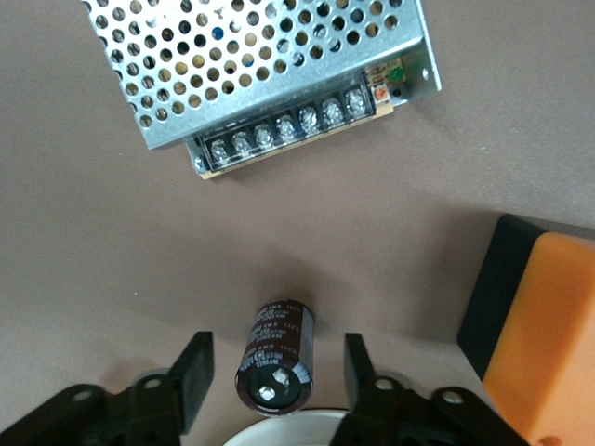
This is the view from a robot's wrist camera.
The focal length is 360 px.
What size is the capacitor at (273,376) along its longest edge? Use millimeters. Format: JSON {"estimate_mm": 51}
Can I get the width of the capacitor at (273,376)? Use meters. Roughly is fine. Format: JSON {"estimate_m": 0.03}
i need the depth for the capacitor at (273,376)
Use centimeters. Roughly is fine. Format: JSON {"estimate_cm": 13}
